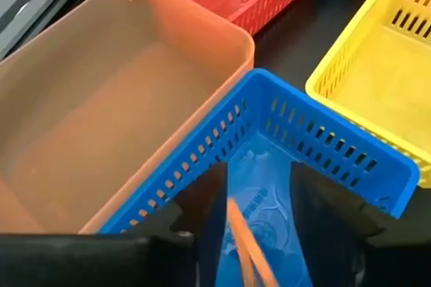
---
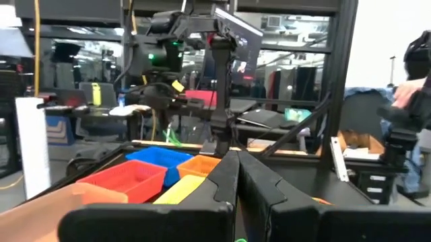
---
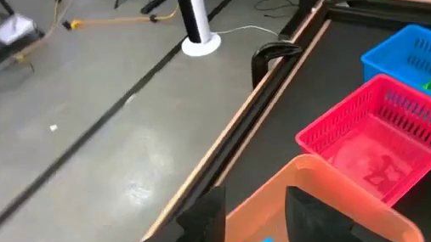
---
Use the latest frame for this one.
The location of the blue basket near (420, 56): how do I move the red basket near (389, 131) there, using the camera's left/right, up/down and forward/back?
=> Right: 0.073 metres; up: 0.113 metres; forward: 0.048 metres.
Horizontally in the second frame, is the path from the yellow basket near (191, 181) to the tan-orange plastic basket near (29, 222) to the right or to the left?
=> Left.
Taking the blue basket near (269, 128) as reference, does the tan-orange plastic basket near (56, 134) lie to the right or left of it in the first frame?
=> Left.
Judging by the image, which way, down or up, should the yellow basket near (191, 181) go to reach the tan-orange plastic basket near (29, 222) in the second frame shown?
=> Down.
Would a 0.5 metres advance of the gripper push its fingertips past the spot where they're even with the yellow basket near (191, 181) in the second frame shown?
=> Yes.
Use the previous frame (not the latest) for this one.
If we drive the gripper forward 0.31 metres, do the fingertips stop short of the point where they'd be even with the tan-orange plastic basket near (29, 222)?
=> No.
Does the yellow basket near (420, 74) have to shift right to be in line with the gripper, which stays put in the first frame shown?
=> No.
